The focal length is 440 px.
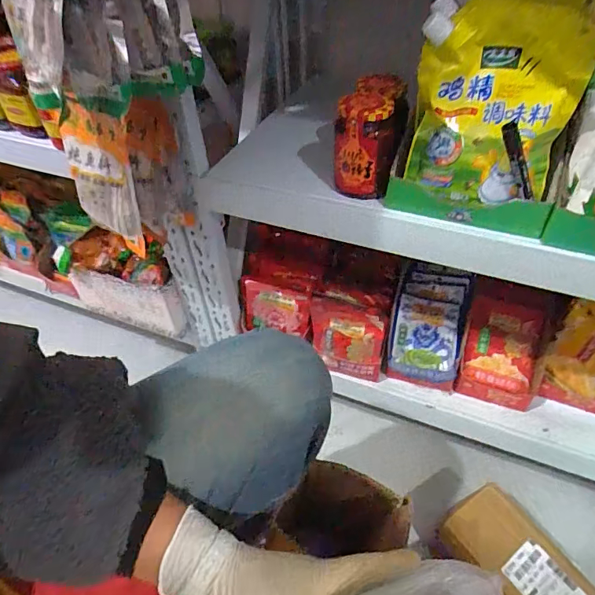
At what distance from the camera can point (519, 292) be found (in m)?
0.743

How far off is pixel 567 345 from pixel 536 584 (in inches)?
14.01

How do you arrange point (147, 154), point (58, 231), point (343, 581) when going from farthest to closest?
point (58, 231) → point (147, 154) → point (343, 581)

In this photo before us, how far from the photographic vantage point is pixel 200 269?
2.326 ft

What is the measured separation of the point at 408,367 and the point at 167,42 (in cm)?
56.4

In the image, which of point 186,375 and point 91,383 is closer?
point 91,383

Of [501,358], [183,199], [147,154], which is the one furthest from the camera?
[501,358]

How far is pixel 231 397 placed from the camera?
0.402m

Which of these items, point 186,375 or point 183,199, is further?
point 183,199

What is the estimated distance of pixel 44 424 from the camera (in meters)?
0.305

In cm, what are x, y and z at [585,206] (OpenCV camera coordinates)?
(28.0, -8.8, 41.7)

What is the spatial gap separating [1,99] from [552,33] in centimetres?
69.8

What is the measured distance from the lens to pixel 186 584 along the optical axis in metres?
0.303

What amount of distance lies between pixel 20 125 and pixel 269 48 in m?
0.390

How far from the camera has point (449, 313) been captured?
77.6cm

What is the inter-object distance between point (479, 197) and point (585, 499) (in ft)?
2.234

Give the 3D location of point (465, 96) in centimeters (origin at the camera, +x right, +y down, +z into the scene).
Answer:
(15.8, -18.9, 40.4)

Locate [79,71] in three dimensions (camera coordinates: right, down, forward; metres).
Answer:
(-0.196, -0.204, 0.397)

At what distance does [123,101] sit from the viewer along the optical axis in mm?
384

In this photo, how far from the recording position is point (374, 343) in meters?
0.677

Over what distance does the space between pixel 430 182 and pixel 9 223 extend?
875 mm

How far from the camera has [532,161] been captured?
42.1 centimetres

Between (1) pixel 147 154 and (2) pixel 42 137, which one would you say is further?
(2) pixel 42 137
